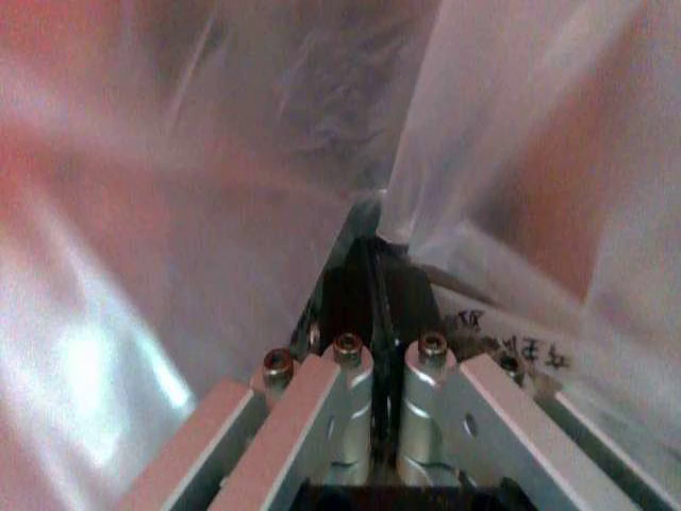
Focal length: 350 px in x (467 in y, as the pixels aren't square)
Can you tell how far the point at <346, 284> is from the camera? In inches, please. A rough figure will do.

Approximately 5 inches.

